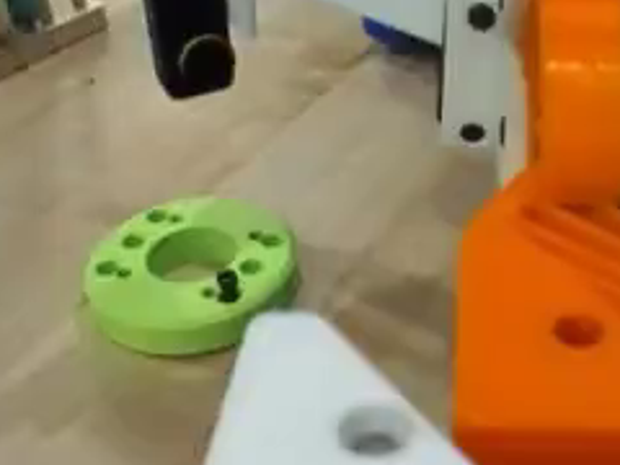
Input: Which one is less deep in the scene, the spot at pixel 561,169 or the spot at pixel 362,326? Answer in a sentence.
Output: The spot at pixel 561,169 is nearer.
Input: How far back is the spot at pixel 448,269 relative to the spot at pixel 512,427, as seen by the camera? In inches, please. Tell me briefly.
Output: 11.7 inches.
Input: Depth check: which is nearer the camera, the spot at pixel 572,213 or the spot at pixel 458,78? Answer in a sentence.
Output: The spot at pixel 572,213 is in front.
